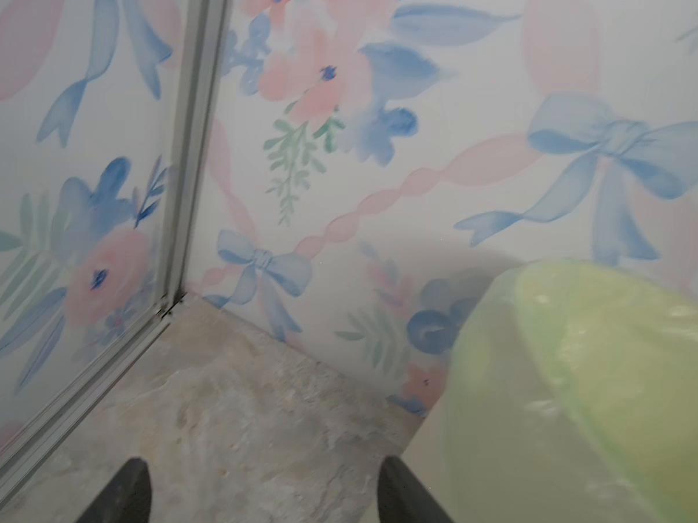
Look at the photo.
I'd like the distance from the camera to the spot at pixel (93, 88). A rough figure will do. Reply in plain English.
The spot at pixel (93, 88) sits about 28cm away.

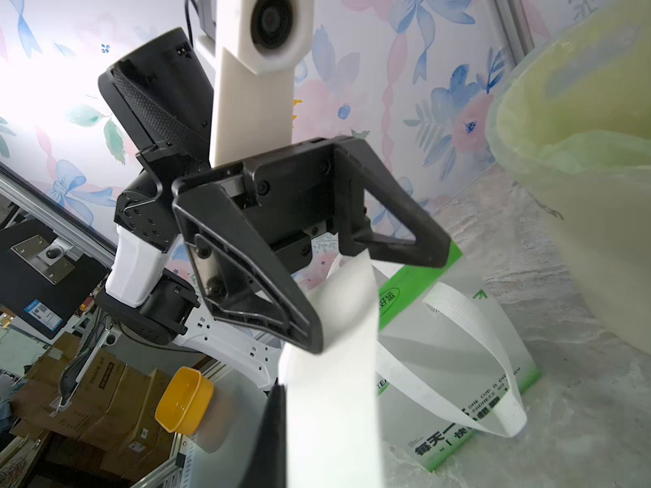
I'd like the distance from the camera to the spot at pixel (90, 432). A rough figure will do. Reply in plain English.
The spot at pixel (90, 432) sits about 191cm away.

